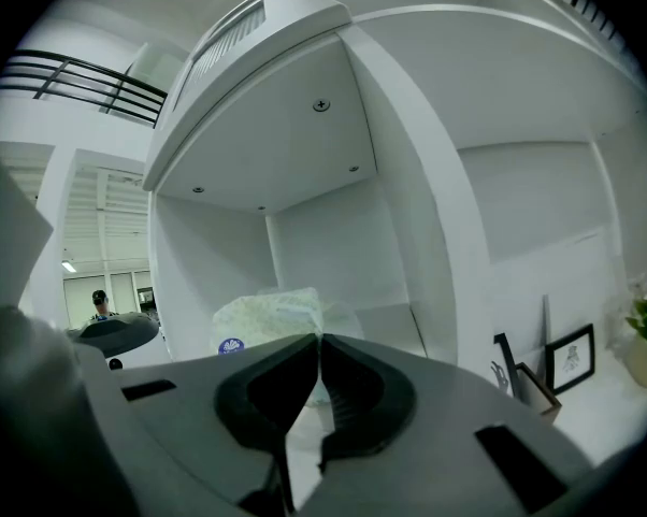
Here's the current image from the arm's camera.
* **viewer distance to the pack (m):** 0.13
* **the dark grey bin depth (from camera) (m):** can't see any dark grey bin
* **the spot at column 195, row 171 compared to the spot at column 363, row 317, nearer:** spot at column 195, row 171
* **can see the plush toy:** false
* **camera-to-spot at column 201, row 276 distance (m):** 0.20
